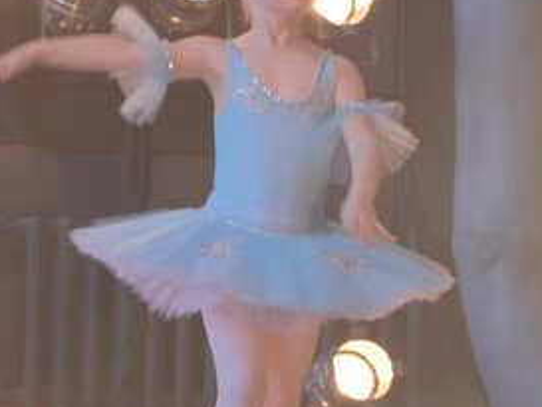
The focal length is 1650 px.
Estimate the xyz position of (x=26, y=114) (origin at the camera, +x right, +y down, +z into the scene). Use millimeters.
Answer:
(-725, -266, 4876)

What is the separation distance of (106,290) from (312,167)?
2.15 metres

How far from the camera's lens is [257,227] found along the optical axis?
2.57 metres

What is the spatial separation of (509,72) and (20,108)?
143 centimetres

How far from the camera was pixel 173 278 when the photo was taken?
243cm

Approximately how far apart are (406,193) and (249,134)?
2244mm

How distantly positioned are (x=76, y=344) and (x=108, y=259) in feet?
7.49

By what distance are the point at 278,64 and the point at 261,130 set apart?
0.40 feet

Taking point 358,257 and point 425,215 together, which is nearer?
point 358,257

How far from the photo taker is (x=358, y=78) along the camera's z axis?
8.83ft

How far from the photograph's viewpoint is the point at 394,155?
275 centimetres

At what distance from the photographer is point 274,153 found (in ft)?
8.52

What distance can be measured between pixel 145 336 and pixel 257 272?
2.27m

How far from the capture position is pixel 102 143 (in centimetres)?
494

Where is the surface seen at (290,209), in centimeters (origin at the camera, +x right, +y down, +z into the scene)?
(3, 1, 259)

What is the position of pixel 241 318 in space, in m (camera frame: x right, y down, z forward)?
(-0.05, 0.18, 2.53)

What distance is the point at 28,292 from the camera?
4.59 meters

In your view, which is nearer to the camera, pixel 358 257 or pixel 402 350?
pixel 358 257

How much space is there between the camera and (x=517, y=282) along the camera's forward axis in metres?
4.57

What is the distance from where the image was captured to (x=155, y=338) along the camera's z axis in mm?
4656

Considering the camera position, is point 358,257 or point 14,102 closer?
point 358,257
